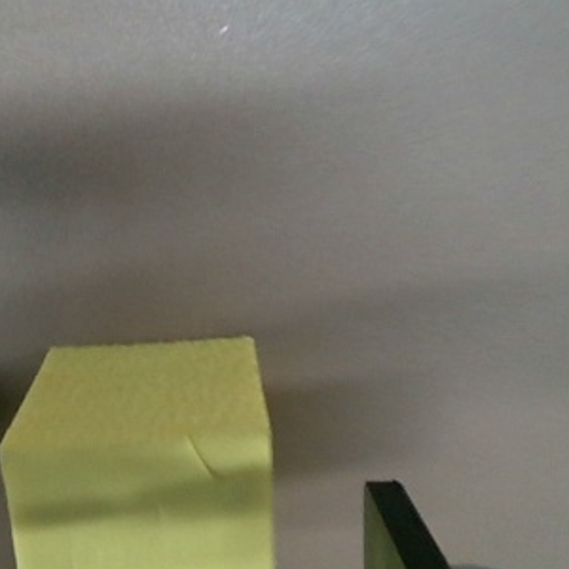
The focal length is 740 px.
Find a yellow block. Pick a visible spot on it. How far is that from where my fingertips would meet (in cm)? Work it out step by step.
Where the fingertips would meet: at (149, 494), depth ≈ 16.4 cm
Yellow block: at (137, 459), depth ≈ 15.1 cm
Ahead = object depth - fingertip depth = 15.1 - 16.4 = -1.3 cm
Right of the fingertips ≈ -0.2 cm
Down from the fingertips ≈ -1.2 cm
Total distance = sqrt(ahead^2 + right^2 + down^2) = sqrt((-1.3)^2 + (-0.2)^2 + (-1.2)^2) = 1.8 cm
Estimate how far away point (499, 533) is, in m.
0.226
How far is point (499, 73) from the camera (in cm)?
19.4
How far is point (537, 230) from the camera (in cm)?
20.4
